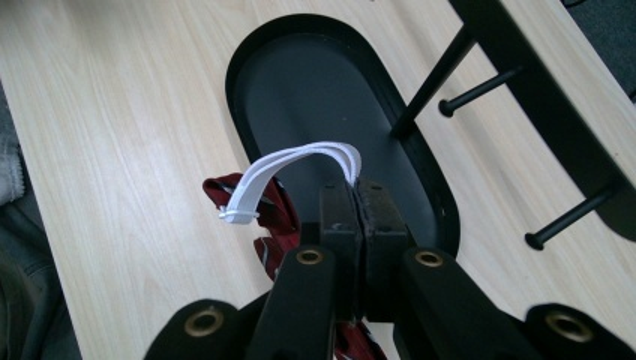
Depth of pixel (156,131) from the viewer? Answer in inches. Return JSON.
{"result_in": 12.8}
How far is the black stand located at (555,96) from me, looking through this camera? Answer in inches. Return JSON.
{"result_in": 5.3}
How far does pixel (543,254) lie from the point of view of this shot? Answer in inches. Return JSON.
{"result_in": 12.4}
